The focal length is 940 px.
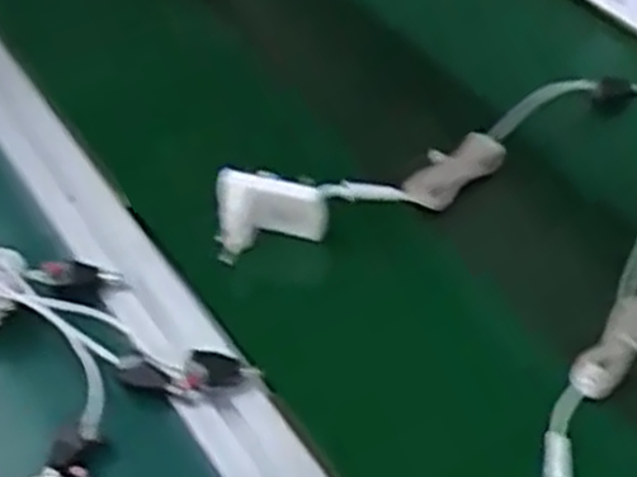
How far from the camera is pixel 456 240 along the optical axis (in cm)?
59.1

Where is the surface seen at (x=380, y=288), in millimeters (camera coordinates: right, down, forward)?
(40, 32, 604)

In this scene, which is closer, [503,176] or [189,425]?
[189,425]

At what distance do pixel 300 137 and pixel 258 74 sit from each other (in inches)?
4.93

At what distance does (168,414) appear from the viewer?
0.494 metres

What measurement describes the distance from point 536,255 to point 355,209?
0.426 feet

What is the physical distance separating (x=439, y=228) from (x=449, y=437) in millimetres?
152

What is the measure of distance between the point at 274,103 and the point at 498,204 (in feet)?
1.607

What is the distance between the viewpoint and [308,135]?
110.0cm

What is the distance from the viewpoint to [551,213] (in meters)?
0.617

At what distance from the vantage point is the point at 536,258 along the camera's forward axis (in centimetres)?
60.8

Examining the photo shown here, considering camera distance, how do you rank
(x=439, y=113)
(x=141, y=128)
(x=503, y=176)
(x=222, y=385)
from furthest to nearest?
(x=439, y=113) > (x=141, y=128) > (x=503, y=176) > (x=222, y=385)

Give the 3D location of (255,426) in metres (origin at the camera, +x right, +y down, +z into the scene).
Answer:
(-0.032, 0.097, 0.488)

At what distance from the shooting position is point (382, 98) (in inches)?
42.46

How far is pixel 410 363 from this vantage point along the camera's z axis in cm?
63.2

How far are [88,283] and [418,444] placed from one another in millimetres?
256

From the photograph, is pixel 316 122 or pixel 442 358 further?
pixel 316 122

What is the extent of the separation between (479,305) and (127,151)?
53.1cm

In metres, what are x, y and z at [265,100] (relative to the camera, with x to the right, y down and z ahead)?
(-0.057, -0.151, 1.035)

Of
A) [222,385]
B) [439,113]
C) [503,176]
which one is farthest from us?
[439,113]

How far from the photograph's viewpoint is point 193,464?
0.507 m

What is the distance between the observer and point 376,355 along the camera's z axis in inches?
24.73
